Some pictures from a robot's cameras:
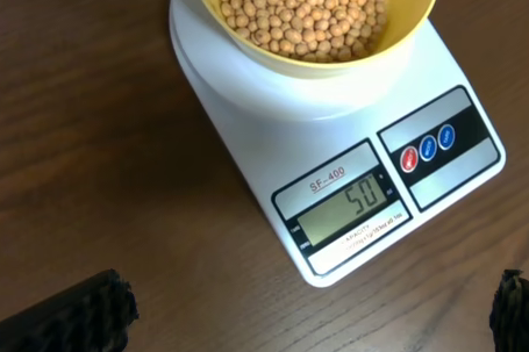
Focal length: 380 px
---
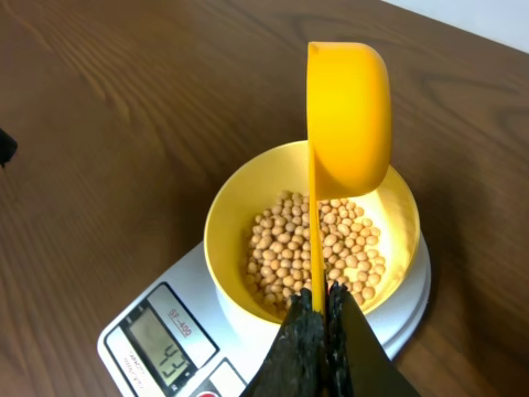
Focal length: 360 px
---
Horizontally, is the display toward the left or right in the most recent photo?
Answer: Left.
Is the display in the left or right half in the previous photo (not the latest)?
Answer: Right.
